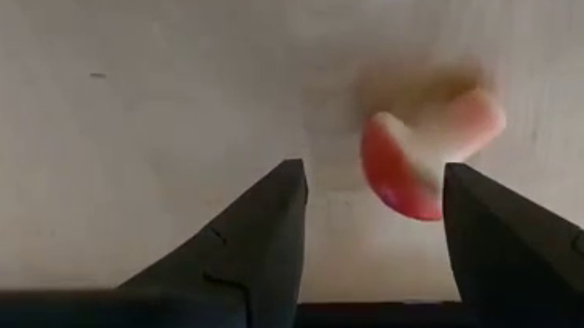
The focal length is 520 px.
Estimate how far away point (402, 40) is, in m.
0.121
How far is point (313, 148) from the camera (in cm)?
14.7
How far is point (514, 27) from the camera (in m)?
0.118
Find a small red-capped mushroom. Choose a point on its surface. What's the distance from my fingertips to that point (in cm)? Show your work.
Where the fingertips would meet: at (378, 182), depth ≈ 10.9 cm
Small red-capped mushroom: at (407, 153), depth ≈ 12.2 cm
Ahead = object depth - fingertip depth = 12.2 - 10.9 = 1.3 cm
Right of the fingertips ≈ 0.8 cm
Down from the fingertips ≈ -0.5 cm
Total distance = sqrt(ahead^2 + right^2 + down^2) = sqrt(1.3^2 + 0.8^2 + (-0.5)^2) = 1.6 cm
